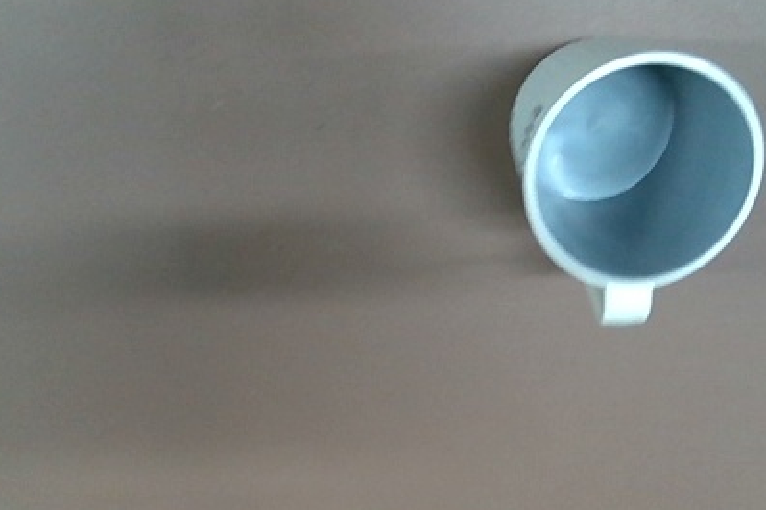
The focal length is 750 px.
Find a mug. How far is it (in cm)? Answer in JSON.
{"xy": [638, 148], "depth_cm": 34.2}
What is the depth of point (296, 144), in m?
0.354
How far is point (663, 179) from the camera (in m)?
0.328
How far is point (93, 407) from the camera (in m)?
0.427
